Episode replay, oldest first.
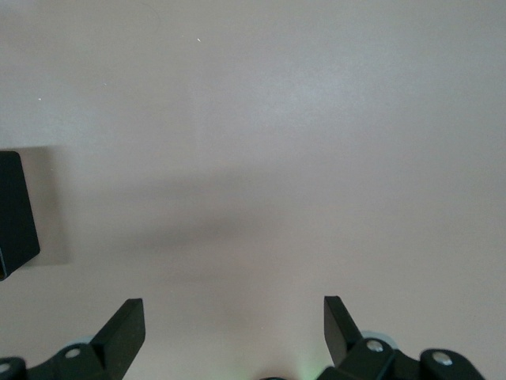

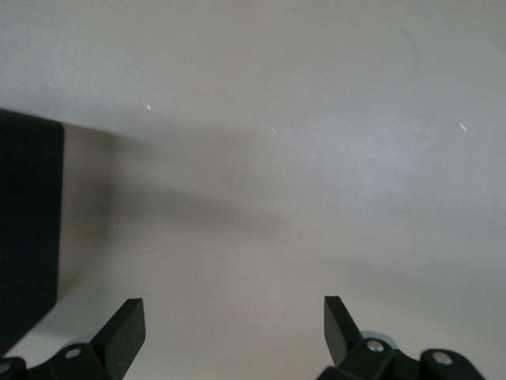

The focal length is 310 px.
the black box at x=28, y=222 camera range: 28.2 centimetres
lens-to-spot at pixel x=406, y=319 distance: 34.8 centimetres
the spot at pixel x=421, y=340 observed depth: 35.1 centimetres
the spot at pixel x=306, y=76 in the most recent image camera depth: 31.4 centimetres
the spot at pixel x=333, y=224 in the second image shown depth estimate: 33.6 centimetres
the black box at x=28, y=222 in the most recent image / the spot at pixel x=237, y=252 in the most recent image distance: 20.5 centimetres
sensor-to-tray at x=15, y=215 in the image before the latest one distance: 58.8 centimetres
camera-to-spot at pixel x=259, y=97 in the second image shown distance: 31.9 centimetres
